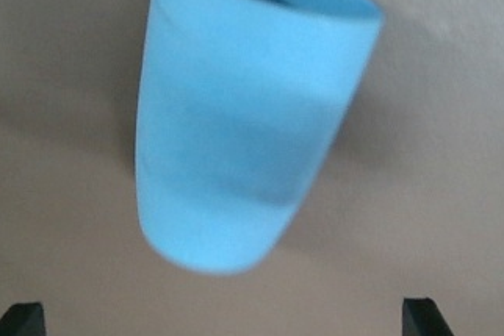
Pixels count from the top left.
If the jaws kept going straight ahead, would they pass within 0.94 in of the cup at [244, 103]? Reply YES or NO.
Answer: NO
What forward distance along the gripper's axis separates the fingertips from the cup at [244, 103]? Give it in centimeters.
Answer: ~2.3 cm
